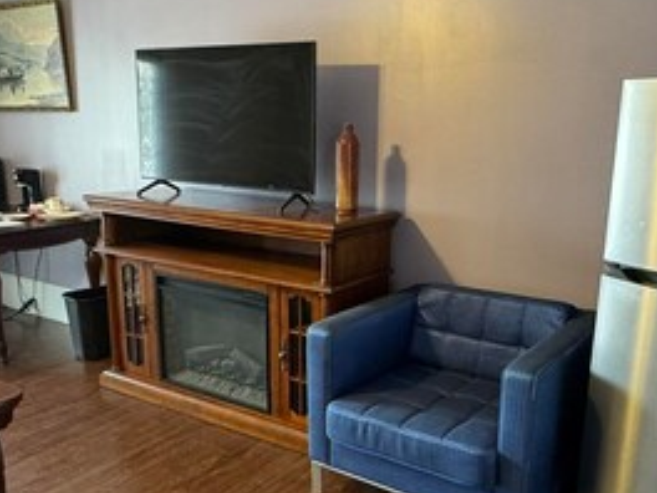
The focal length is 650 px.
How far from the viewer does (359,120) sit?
2.97 m

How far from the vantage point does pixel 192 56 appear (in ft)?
10.3

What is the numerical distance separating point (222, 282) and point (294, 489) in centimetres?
98

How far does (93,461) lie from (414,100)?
6.64 ft

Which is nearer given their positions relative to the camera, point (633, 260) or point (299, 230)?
point (633, 260)

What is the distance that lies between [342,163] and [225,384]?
1.20m

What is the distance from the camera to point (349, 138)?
2820 mm

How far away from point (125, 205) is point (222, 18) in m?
1.06

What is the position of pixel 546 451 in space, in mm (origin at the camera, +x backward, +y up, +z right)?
(-1921, -641, 683)

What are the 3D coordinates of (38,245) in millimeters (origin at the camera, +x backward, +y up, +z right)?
(-3816, -8, -1621)

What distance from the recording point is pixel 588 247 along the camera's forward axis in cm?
242

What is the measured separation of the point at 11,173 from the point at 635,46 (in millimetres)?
3974

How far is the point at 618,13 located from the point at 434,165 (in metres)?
0.90

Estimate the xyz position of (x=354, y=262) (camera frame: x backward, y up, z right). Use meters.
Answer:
(-2.74, -0.08, 0.12)

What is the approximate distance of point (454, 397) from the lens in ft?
7.46

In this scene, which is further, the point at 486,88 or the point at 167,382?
the point at 167,382

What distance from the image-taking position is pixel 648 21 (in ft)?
7.32

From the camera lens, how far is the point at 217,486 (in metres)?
2.50

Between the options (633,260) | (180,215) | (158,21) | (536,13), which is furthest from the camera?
(158,21)

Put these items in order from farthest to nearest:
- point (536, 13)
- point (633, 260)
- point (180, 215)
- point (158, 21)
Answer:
point (158, 21) → point (180, 215) → point (536, 13) → point (633, 260)

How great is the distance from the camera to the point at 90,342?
3.83 m

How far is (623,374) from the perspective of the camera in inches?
67.8

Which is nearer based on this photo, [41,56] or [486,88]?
[486,88]
